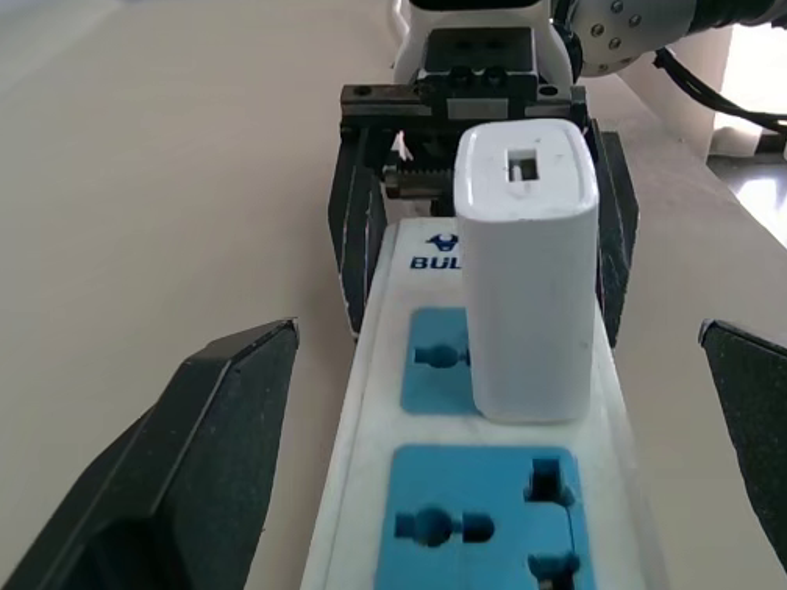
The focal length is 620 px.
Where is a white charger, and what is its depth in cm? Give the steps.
Position in the image: (525, 177)
Opposite edges: (527, 120), (527, 422)
Size in the image = 422 - 120 = 302 px
Physical size: about 6.1 cm
Depth = focal length * physical size / size in the image = 620 * 6.1 / 302 = 12.5 cm
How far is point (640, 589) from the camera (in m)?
0.096
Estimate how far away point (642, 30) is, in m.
0.276
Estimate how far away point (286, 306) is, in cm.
22.9
